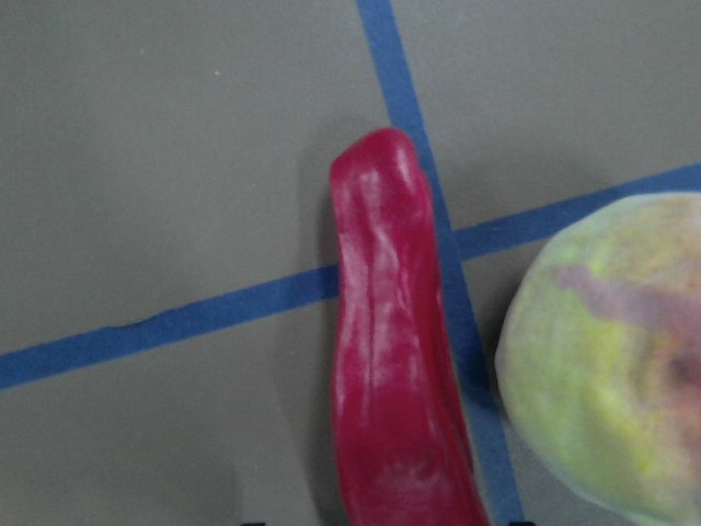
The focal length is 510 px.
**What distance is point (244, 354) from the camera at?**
Approx. 0.156 metres.

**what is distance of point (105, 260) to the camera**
Approx. 0.151 metres.

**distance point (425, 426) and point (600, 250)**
Approx. 0.058 metres.

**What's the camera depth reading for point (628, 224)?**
Approx. 0.114 metres.

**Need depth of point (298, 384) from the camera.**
Approx. 0.158 metres.

